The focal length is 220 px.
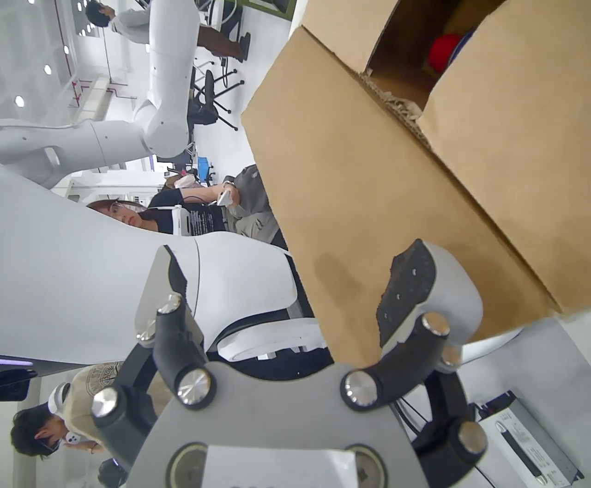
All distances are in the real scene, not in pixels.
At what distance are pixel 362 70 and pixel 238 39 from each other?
3.178m

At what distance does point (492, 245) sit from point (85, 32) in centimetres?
674.2

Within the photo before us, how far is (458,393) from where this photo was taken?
0.066 m

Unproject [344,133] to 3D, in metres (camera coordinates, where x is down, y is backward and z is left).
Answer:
(-0.077, -0.162, -0.040)

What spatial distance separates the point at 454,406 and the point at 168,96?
1.815ft

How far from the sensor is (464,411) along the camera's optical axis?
63 mm

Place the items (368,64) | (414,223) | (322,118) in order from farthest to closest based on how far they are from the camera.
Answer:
1. (322,118)
2. (368,64)
3. (414,223)

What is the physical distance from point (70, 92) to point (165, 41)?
6325 millimetres

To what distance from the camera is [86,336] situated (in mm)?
252

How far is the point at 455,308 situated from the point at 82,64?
22.535 ft

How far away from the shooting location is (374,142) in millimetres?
143

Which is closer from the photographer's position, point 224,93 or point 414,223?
point 414,223

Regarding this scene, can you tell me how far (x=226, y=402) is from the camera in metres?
0.054

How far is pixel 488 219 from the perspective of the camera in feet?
0.319

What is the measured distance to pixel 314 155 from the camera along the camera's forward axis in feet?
0.608

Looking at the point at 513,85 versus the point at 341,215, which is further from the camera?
the point at 341,215

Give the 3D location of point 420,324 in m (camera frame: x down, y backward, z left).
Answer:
(0.028, -0.069, -0.042)

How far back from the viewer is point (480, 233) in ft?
0.327

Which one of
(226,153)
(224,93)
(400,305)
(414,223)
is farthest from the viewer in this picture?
(226,153)

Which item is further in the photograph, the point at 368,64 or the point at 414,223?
the point at 368,64

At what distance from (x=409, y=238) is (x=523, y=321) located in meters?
0.062

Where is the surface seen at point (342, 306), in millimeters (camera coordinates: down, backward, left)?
(51, -159, -37)

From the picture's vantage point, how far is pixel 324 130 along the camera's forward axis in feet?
0.580
